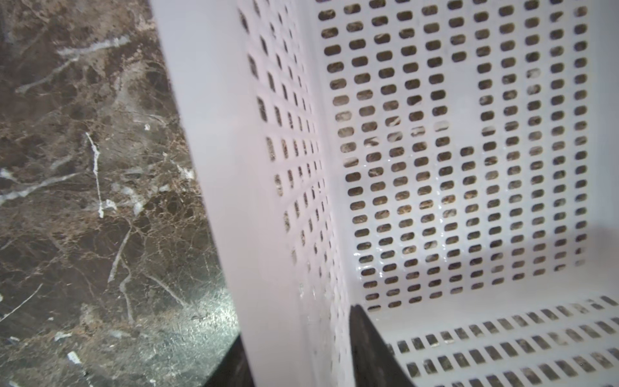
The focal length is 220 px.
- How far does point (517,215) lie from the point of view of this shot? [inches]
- Roughly 6.1 inches
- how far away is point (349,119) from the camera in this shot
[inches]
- Roughly 5.4 inches
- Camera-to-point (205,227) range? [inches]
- Roughly 6.2 inches
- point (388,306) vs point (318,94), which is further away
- Point (388,306)
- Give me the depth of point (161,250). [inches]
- Roughly 6.3 inches
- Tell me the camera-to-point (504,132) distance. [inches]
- Roughly 5.7 inches
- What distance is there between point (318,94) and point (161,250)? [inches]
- Roughly 6.0 inches
